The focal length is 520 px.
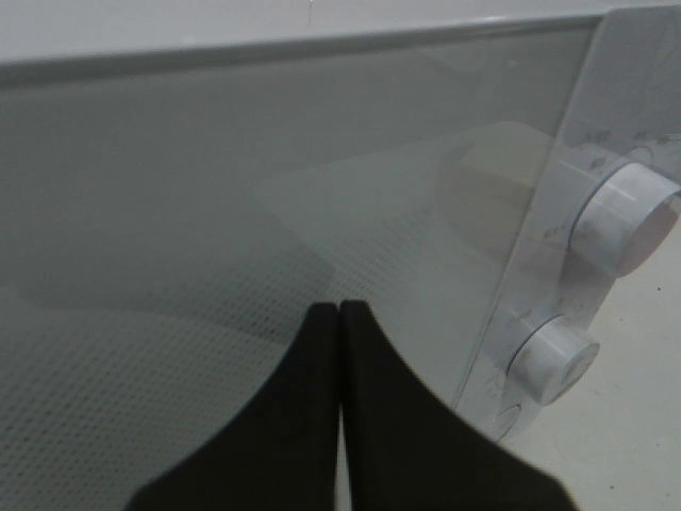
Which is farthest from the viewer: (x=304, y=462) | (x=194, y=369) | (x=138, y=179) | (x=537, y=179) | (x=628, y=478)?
(x=628, y=478)

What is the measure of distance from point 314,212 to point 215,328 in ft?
0.104

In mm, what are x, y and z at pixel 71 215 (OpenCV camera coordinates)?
(-40, -3, 80)

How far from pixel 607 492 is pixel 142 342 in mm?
294

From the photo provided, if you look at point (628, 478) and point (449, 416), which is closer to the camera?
point (449, 416)

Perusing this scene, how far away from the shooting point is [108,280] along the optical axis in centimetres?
8.9

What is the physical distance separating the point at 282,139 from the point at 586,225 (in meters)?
0.122

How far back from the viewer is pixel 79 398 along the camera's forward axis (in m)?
0.098

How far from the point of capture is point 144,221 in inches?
3.43

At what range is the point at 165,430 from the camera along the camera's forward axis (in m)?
0.116

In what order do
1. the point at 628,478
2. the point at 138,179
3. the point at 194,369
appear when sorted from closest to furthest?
1. the point at 138,179
2. the point at 194,369
3. the point at 628,478

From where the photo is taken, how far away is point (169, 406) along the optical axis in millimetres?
113

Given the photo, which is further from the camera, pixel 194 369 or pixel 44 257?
pixel 194 369

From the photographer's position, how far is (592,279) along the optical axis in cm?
21.7

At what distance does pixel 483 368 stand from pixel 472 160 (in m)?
0.109

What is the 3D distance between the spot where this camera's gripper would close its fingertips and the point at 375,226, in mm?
34

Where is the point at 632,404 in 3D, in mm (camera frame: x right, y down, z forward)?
(191, 111, 344)

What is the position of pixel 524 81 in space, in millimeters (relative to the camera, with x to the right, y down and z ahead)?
(44, -36, 126)

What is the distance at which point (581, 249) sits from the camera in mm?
181

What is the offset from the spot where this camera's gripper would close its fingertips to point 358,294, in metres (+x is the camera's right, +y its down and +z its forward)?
(0.005, -0.016, 0.012)

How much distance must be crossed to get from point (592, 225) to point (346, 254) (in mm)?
95

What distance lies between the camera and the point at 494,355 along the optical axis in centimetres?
20.8

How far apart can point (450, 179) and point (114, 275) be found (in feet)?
0.264

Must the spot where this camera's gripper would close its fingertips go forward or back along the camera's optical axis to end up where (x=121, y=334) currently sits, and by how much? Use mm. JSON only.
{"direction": "back", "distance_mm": 24}

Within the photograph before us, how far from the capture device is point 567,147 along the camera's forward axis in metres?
0.153

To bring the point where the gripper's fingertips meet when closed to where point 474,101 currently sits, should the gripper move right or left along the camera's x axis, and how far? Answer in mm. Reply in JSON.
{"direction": "right", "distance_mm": 31}
